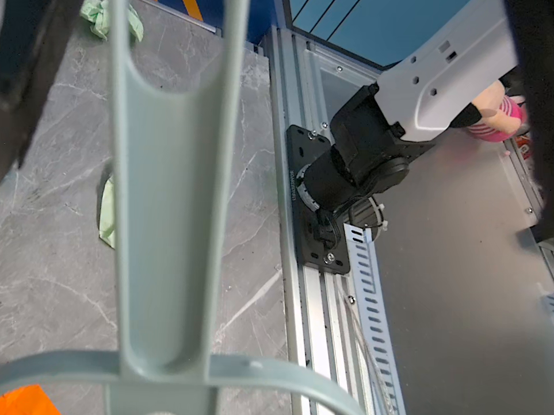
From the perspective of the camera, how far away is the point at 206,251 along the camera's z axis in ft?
0.21

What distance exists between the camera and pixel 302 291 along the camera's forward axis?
456mm

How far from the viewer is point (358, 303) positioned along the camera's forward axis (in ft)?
1.61

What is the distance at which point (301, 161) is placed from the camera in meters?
0.54

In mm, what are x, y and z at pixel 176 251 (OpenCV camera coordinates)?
(-17, 7, 63)

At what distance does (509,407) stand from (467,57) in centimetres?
40.6

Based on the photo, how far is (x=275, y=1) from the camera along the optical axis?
66.0cm

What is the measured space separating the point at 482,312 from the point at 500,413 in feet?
0.40

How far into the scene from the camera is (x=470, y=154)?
836 millimetres

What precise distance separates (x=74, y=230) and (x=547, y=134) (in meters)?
0.33

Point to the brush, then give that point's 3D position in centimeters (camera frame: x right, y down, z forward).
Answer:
[173, 246], at (-1.8, 0.6, 6.3)

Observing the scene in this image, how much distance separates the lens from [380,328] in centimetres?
49.2

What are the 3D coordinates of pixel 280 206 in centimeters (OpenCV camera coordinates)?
(-0.2, -0.1, 49.8)

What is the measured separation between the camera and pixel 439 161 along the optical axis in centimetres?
76.2

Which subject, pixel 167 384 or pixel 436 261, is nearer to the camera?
pixel 167 384

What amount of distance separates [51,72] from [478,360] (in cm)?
60.6

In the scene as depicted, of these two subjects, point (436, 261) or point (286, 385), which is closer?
point (286, 385)

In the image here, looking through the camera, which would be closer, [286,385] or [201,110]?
[201,110]
